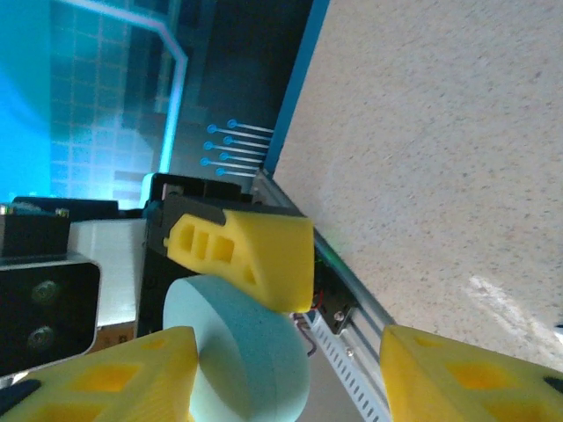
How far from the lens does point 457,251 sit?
1.175 ft

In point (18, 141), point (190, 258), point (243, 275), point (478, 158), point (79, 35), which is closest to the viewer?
point (243, 275)

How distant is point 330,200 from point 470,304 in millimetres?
263

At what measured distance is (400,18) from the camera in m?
0.444

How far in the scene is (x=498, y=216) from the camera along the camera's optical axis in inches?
12.75

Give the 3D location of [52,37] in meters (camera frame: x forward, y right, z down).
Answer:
(0.525, -0.355, -0.273)

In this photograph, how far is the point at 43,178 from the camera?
62.3cm

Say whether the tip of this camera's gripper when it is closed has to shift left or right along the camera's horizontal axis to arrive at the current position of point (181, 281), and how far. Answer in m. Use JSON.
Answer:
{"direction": "left", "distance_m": 0.034}

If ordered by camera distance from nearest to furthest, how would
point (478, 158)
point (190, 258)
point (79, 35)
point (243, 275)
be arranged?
point (243, 275) → point (190, 258) → point (478, 158) → point (79, 35)

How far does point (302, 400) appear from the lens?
0.300ft

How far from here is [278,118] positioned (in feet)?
2.432

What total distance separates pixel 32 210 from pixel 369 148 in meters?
0.421

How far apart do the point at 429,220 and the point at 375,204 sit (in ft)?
0.292

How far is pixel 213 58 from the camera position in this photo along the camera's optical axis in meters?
0.634

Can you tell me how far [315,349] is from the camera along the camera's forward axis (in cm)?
57.3

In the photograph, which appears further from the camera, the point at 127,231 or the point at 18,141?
the point at 18,141

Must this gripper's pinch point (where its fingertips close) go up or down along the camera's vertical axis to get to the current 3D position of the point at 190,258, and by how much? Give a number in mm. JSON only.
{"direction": "up", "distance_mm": 18}

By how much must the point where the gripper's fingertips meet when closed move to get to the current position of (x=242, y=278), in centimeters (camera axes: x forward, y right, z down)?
(1.6, -1.4, -1.4)

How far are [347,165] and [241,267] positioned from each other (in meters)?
0.436

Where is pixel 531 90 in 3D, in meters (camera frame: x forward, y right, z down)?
(0.305, 0.223, -0.112)

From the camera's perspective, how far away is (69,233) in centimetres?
14.1

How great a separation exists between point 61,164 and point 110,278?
0.573 metres

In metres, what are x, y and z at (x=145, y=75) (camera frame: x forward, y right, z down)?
(0.604, -0.242, -0.246)

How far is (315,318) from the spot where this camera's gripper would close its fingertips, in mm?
499

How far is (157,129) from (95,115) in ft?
0.354

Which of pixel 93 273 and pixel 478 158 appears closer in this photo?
pixel 93 273

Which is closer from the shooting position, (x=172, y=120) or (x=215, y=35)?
(x=215, y=35)
